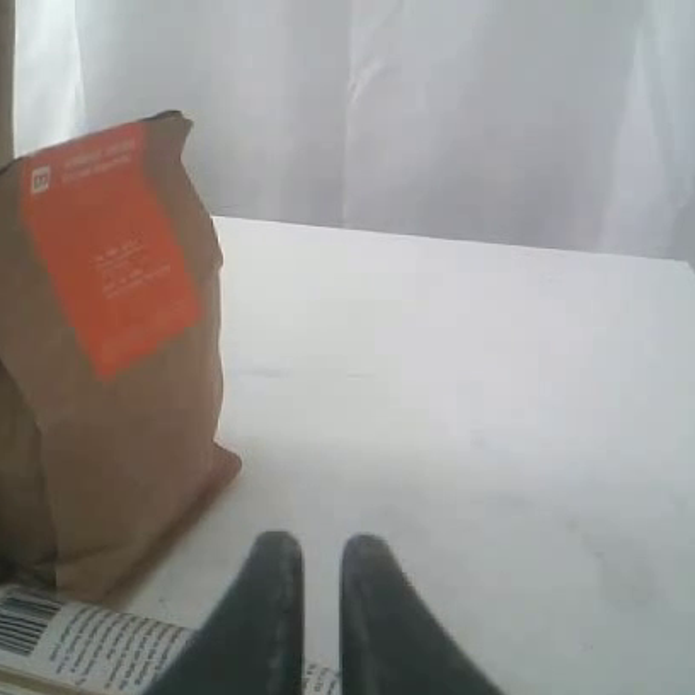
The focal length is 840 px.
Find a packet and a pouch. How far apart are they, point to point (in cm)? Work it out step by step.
Packet: pixel (16, 683), depth: about 29.2 cm
Pouch: pixel (91, 341), depth: about 31.3 cm
Gap in the image plane: about 12.1 cm
Depth gap = 31.3 - 29.2 = 2.1 cm
Total distance = sqrt(gap in the image plane^2 + depth gap^2) = sqrt(12.1^2 + 2.1^2) = 12.3 cm
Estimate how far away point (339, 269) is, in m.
0.68
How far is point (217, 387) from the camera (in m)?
0.41
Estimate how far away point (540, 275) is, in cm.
69.9
